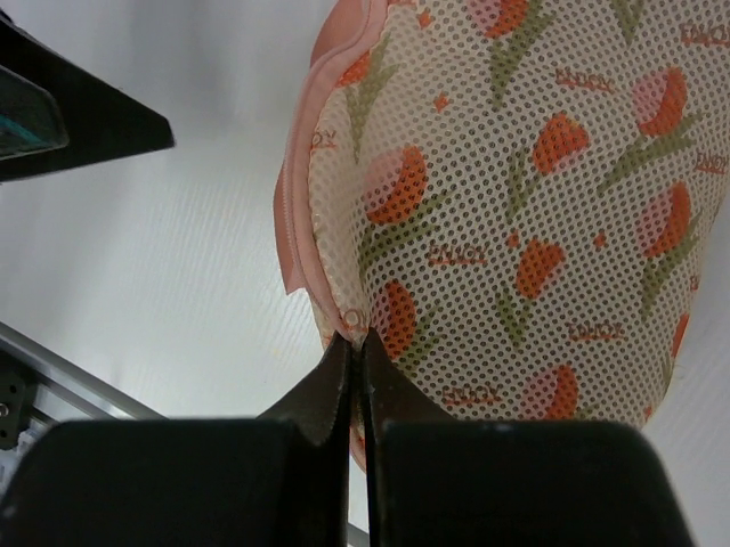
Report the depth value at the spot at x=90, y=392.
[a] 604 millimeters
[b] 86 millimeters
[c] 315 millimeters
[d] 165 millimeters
c
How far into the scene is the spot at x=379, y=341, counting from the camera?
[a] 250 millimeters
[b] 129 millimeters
b
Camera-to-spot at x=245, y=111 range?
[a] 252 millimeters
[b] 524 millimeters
a
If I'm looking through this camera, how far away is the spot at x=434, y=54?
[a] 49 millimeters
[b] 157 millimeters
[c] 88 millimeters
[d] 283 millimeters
b
